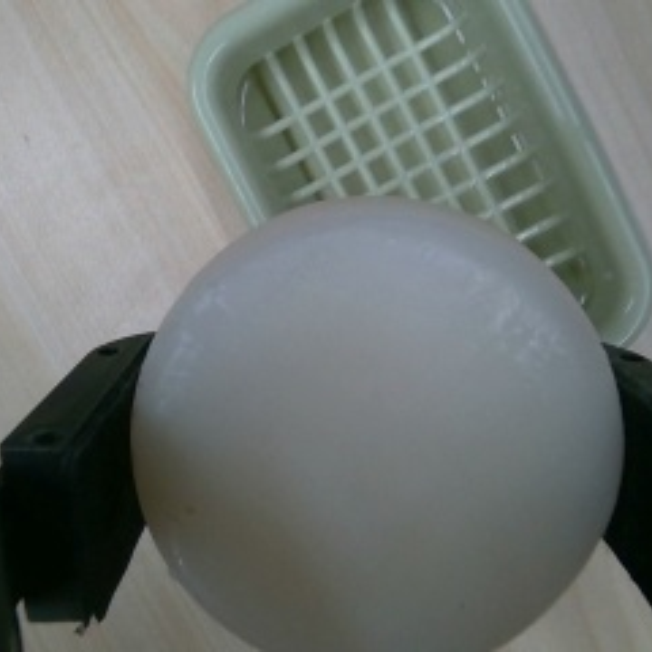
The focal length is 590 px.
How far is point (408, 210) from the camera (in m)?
0.075
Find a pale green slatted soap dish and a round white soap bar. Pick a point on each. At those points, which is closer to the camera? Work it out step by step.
Pale green slatted soap dish: at (400, 99), depth: about 16.1 cm
Round white soap bar: at (378, 414), depth: about 7.2 cm
Comparison: 7.2 < 16.1
Closer to the camera: round white soap bar
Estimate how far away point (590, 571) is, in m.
0.186
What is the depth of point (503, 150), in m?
0.164
